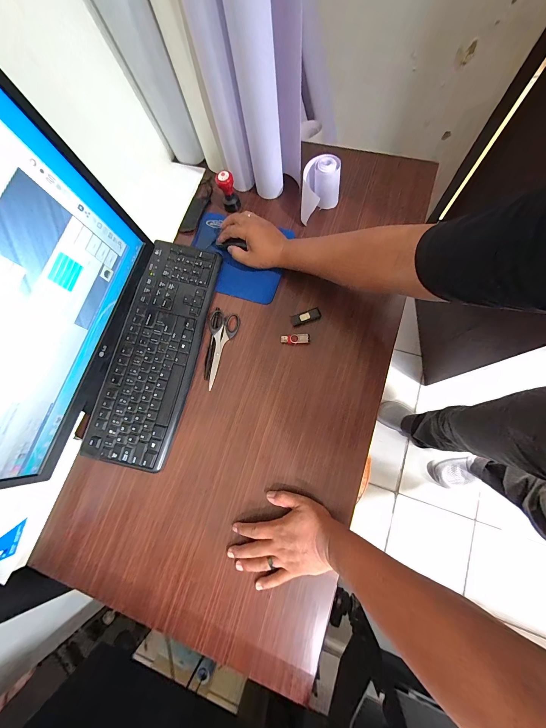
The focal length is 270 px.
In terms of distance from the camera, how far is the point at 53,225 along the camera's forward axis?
343 millimetres

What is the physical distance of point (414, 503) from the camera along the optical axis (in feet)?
3.583

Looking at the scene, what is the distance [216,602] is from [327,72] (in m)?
1.263

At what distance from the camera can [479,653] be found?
216 millimetres

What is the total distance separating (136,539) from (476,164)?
133.4cm

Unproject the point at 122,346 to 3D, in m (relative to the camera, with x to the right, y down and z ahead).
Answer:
(-0.289, -0.034, 0.512)

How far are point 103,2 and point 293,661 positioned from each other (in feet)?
3.346

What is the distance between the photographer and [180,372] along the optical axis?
1.652 ft

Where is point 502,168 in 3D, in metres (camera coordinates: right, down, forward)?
(0.741, -0.631, 0.863)

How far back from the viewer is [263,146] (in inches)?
20.62

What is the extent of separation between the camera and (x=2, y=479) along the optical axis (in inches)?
14.13

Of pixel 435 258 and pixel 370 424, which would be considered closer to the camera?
pixel 435 258

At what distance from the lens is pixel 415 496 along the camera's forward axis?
1.093 metres

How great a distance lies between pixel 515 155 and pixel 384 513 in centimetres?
130.5

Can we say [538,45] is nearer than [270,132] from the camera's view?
No

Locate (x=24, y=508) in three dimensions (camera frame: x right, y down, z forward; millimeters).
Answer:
(-400, 232, 429)

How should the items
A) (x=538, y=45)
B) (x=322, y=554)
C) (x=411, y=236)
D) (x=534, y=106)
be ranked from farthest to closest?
(x=534, y=106), (x=538, y=45), (x=322, y=554), (x=411, y=236)

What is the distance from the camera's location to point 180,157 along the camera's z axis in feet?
2.056

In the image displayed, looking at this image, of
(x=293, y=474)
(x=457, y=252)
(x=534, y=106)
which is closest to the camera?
(x=457, y=252)

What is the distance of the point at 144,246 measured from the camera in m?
0.486

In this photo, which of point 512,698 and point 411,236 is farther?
point 411,236

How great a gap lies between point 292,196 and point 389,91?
21.05 inches

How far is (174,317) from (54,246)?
0.209 meters
